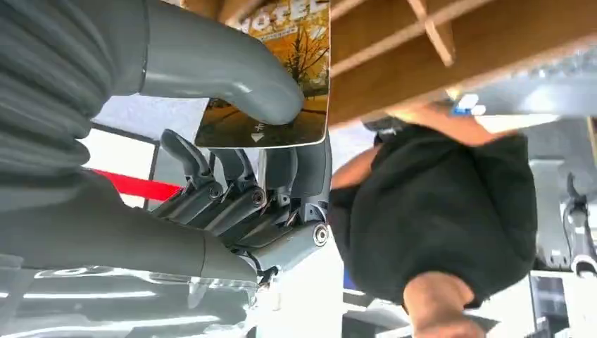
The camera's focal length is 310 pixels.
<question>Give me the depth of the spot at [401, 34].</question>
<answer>137 mm</answer>
